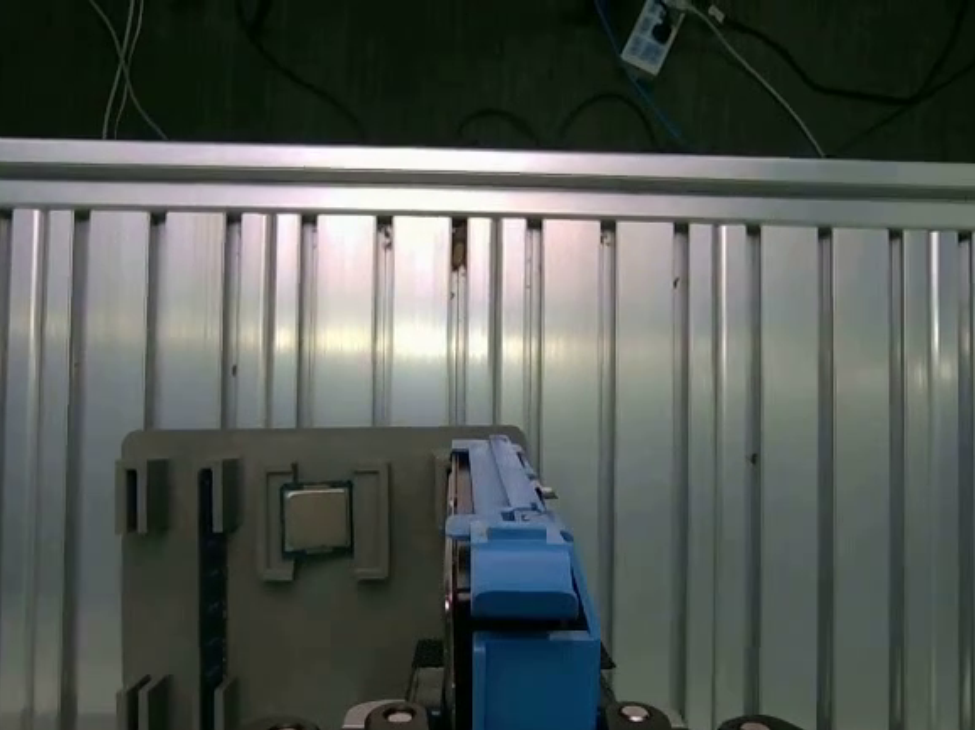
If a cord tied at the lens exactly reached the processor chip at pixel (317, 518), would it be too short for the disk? No.
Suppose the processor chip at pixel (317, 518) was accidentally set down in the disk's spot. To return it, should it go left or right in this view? Left.
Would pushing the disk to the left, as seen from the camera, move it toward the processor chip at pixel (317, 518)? Yes.
